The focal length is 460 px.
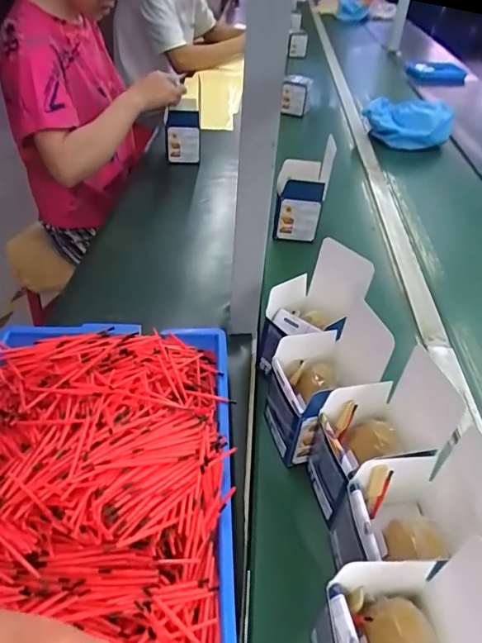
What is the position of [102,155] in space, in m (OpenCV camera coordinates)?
(-0.308, -0.368, 1.032)

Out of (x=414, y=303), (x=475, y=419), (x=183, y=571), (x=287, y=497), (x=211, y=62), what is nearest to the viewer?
(x=183, y=571)

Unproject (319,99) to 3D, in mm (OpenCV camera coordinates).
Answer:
(275, -773, 1616)

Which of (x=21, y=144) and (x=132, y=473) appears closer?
(x=132, y=473)

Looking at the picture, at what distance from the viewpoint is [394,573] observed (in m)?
0.352

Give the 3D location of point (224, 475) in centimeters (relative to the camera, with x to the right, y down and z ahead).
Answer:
(-1.6, 14.8, 44.7)

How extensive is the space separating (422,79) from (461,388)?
5.711 feet

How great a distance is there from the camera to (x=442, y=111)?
125.0 centimetres

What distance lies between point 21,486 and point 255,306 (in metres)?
0.367

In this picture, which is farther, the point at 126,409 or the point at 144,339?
the point at 144,339

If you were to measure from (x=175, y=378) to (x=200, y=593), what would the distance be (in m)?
0.238

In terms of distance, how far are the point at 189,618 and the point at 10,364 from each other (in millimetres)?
353

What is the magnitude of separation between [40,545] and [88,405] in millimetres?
134

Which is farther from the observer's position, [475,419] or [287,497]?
[475,419]

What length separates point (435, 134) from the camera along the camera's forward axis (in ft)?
4.139

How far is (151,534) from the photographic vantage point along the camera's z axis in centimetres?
38.8

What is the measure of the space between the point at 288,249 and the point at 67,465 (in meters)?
0.642

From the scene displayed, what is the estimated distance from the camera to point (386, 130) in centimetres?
130.7

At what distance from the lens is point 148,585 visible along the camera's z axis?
1.239 ft

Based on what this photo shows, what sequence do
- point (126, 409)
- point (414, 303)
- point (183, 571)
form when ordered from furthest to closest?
point (414, 303) → point (126, 409) → point (183, 571)

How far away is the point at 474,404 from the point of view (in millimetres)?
627

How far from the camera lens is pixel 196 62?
1.885 metres

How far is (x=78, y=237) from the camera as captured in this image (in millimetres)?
1184
